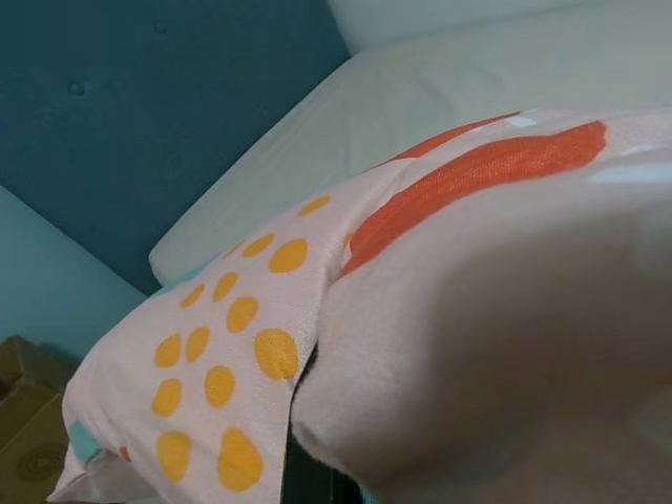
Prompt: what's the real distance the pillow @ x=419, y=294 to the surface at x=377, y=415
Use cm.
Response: about 2.2 cm

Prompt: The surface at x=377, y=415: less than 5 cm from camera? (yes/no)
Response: no

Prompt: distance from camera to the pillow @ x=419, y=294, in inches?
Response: about 2.9 in

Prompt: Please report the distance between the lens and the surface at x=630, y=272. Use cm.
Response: about 6.6 cm

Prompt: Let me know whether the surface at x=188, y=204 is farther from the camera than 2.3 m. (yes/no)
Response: no

